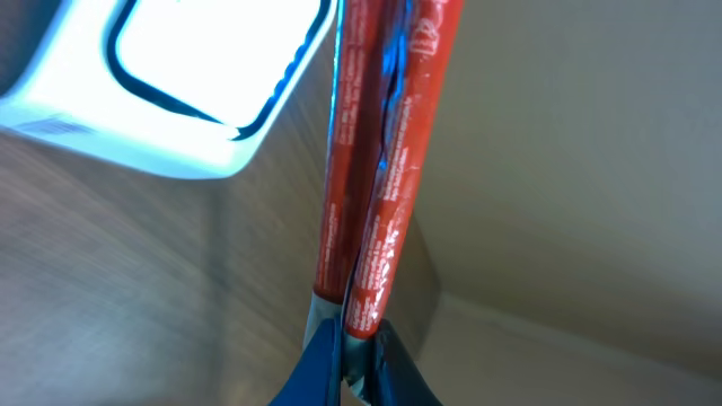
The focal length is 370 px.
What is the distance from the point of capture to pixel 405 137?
0.07 meters

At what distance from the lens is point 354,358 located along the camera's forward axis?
0.08 meters

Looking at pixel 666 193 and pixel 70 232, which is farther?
pixel 666 193

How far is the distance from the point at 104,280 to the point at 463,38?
293mm

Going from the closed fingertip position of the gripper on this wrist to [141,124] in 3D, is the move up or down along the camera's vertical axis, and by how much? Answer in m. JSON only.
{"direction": "up", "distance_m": 0.063}

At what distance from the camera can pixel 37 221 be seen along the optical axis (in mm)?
160

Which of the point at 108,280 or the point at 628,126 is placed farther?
the point at 628,126

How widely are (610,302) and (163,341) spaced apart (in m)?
0.59

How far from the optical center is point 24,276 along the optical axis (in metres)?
0.16

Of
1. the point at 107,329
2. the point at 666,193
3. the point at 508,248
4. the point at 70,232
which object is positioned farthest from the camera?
the point at 508,248

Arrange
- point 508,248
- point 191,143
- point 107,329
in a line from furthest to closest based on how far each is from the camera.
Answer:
point 508,248 → point 107,329 → point 191,143

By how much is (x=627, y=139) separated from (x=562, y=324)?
0.48 m

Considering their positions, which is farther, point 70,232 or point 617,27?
point 617,27

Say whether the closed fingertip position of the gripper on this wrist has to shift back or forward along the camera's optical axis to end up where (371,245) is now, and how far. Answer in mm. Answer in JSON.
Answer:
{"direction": "back", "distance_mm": 17}

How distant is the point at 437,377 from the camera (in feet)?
2.38

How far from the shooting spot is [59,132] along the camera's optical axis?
0.14 metres

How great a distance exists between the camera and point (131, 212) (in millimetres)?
195

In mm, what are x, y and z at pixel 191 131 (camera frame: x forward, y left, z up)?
(148, 68, 29)

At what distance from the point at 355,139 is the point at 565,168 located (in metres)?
0.35

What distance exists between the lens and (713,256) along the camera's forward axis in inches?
14.79

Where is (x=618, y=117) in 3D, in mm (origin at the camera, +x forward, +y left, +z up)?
(290, -209, 68)

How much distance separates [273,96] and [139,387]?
0.628 feet

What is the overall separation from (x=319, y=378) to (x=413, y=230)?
1.708 ft

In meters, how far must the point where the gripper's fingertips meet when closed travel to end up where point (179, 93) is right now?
0.11

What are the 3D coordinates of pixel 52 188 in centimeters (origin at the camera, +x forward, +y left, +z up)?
(16.2, 13.7, 0.6)

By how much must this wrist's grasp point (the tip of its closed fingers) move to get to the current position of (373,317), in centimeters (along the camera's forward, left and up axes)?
(-1.3, -0.4, 0.9)

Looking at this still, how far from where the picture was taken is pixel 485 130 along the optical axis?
0.36m
